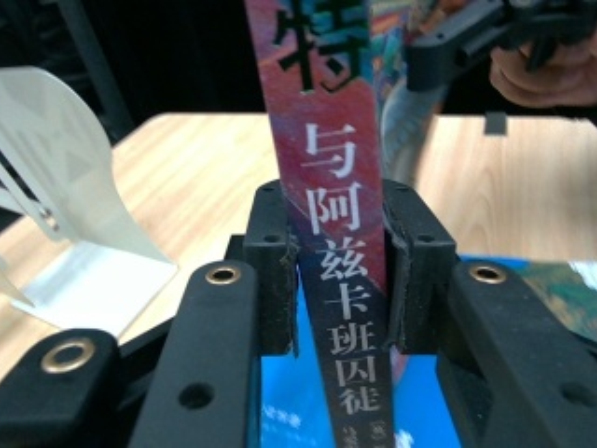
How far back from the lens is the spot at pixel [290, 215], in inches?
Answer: 3.2 in
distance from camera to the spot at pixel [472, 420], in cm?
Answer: 6.6 cm
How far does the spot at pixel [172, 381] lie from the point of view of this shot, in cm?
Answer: 5.2 cm
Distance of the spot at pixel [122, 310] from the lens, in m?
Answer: 0.320 m
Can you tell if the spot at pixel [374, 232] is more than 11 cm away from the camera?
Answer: no
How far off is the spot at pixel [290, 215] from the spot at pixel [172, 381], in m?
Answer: 0.040 m
